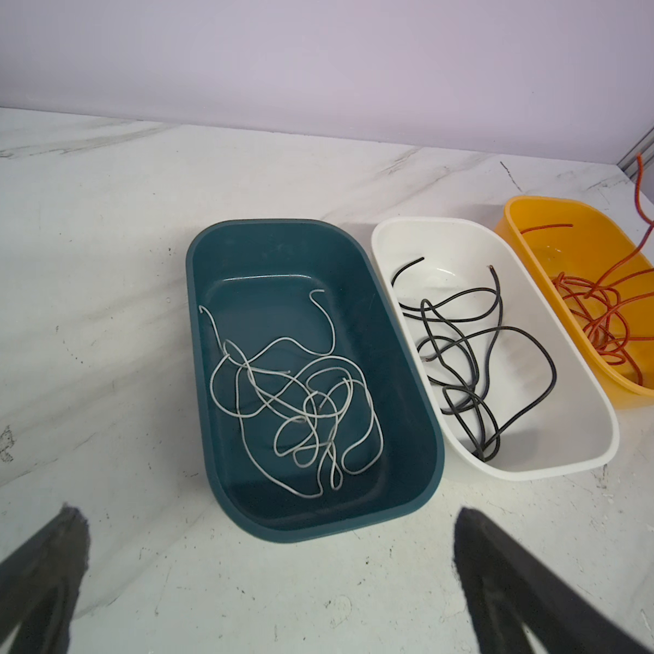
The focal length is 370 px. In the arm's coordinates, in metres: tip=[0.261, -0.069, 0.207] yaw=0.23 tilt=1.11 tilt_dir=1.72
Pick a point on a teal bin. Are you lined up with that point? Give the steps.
Teal bin: pixel (257, 264)
Where the gripper would land if lowered straight down: (223, 584)
Gap right in the picture ≈ 0.014 m
Gap up in the picture ≈ 0.247 m
Picture right, in the arm's axes = (cos(yaw), sin(yaw)) = (cos(0.23), sin(0.23)) = (0.974, 0.228)
Picture up, in the arm's axes = (-sin(yaw), cos(yaw)) = (-0.228, 0.974)
Move = gap right · picture right + gap up · picture up = 0.014 · (0.974, 0.228) + 0.247 · (-0.228, 0.974) = (-0.043, 0.244) m
New position = tip + move = (0.261, -0.069) + (-0.043, 0.244) = (0.218, 0.175) m
Length of the move = √((-0.043)² + 0.244²) = 0.248 m
Lined up (within 0.02 m)? 0.248 ≥ 0.02, so no
